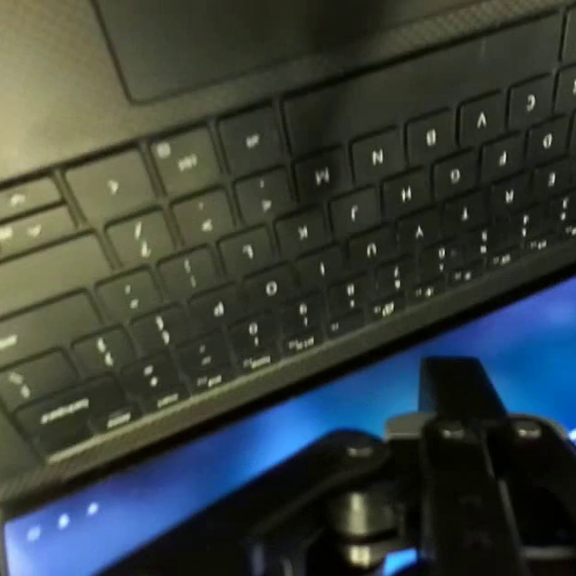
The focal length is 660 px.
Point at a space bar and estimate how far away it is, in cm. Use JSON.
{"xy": [360, 105], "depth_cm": 19.3}
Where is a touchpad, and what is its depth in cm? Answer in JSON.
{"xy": [187, 42], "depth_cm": 16.1}
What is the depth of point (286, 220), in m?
0.21
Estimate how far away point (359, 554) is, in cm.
12.3
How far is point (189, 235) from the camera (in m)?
0.20
